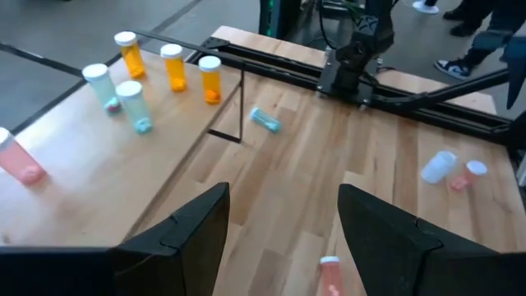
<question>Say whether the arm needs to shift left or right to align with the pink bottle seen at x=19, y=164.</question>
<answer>left</answer>
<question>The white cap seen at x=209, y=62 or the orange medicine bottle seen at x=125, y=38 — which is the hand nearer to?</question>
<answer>the white cap</answer>
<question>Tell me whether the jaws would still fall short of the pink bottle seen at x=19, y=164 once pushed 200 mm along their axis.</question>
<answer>no</answer>
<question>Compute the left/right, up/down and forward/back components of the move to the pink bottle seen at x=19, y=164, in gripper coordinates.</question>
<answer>249 mm to the left; 45 mm down; 139 mm forward</answer>
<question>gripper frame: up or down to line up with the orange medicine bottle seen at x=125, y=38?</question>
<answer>up</answer>
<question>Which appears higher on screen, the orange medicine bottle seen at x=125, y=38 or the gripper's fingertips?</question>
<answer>the orange medicine bottle seen at x=125, y=38</answer>
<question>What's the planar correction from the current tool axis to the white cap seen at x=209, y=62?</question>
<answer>80 mm to the left; 46 mm up</answer>
